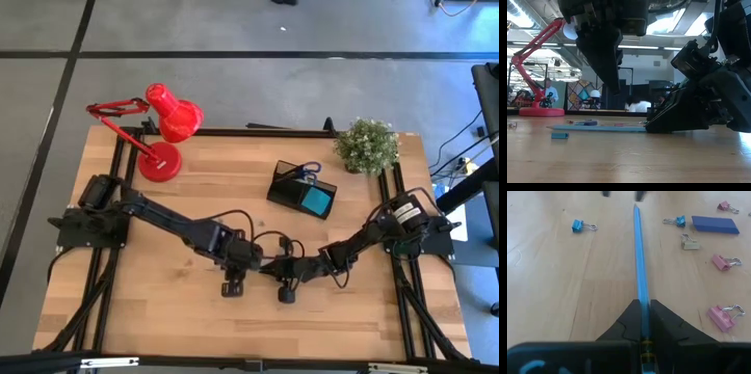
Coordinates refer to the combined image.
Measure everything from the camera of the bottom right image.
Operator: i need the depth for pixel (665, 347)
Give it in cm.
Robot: 7.2 cm
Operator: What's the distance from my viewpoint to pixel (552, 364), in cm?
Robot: 3.7 cm
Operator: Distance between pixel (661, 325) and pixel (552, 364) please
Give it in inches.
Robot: 2.0 in
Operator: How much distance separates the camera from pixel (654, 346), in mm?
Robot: 90 mm
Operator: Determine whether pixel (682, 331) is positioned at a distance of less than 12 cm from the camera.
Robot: yes
